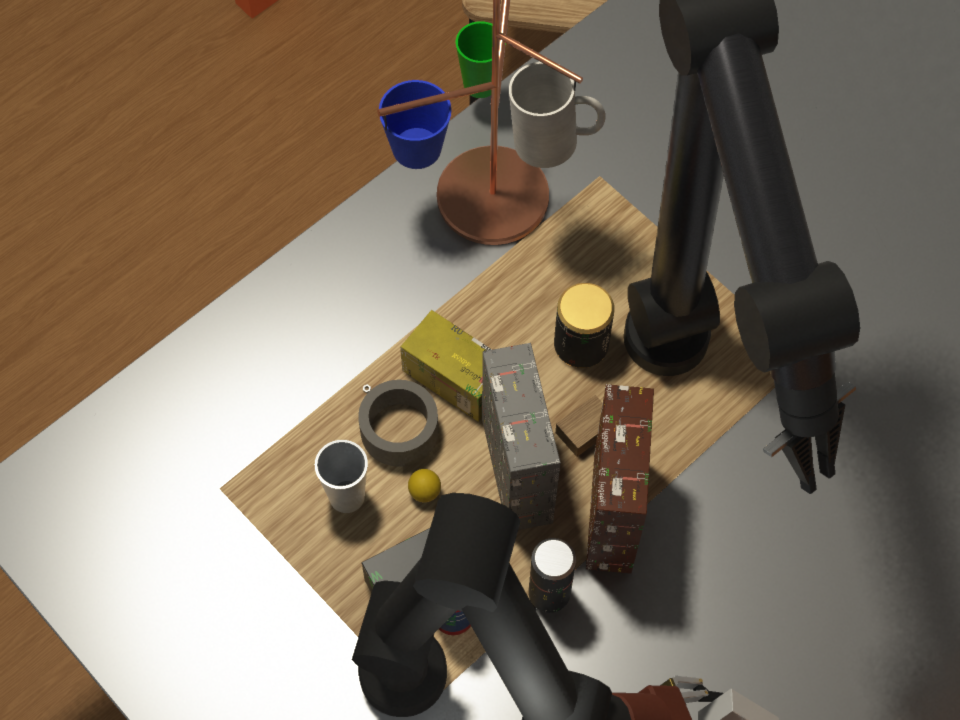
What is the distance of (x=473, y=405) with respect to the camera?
2214mm

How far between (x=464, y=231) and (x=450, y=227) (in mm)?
25

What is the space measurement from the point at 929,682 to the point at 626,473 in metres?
0.478

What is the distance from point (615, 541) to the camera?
6.761ft

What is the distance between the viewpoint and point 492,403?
81.40 inches

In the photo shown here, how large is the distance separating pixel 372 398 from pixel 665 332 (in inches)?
15.23

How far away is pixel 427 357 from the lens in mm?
2210

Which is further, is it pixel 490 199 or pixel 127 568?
pixel 490 199

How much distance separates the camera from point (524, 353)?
206.8 cm

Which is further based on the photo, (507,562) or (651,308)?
(651,308)

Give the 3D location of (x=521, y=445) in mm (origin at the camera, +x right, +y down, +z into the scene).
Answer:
(49, 101, 2015)

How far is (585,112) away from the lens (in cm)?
246.7

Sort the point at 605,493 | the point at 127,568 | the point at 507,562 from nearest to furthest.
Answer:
the point at 507,562, the point at 605,493, the point at 127,568

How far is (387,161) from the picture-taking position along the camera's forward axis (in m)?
3.316

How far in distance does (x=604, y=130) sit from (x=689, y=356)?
393 millimetres

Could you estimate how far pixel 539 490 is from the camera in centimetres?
207.3

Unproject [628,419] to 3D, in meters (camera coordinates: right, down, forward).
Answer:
(0.176, 0.070, 2.022)

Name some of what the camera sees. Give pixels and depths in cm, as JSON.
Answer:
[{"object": "box", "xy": [446, 362], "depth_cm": 220.7}]
